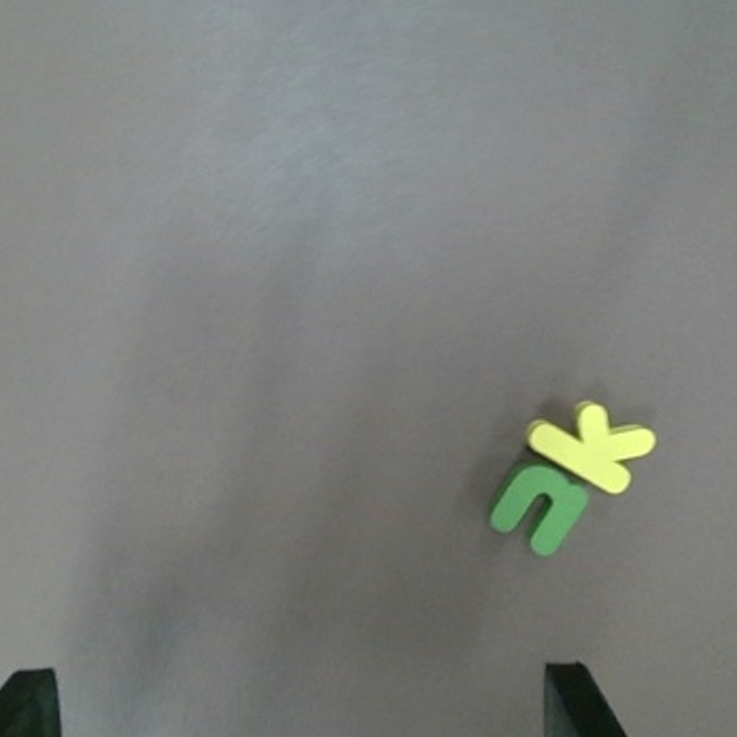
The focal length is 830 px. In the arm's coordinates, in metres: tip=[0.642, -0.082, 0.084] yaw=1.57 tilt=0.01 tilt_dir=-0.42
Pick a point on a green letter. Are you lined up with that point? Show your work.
Green letter: at (561, 512)
Going straight down, the gripper lands at: (320, 538)
Error right in the image ≈ 0.073 m
Error up in the image ≈ 0.008 m
Image right, in the arm's axes = (cos(yaw), sin(yaw)) = (cos(1.57), sin(1.57)) = (0.001, 1.000)
Image up, in the arm's axes = (-sin(yaw), cos(yaw)) = (-1.000, 0.001)
Move = error right · image right + error up · image up = 0.073 · (0.001, 1.000) + 0.008 · (-1.000, 0.001) = (-0.008, 0.073) m
Goal = tip + move = (0.642, -0.082) + (-0.008, 0.073) = (0.634, -0.009) m
Distance to move = √((-0.008)² + 0.073²) = 0.073 m
Lined up (within 0.02 m)? 0.073 ≥ 0.02, so no
